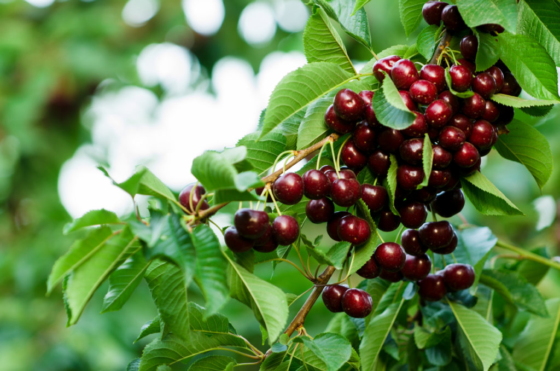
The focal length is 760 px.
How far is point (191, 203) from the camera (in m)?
0.557
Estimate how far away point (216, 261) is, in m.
0.504
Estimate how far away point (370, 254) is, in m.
0.586
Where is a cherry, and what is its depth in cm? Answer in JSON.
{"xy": [251, 223], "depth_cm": 52.8}
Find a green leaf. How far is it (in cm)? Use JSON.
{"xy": [96, 272], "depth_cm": 50.9}
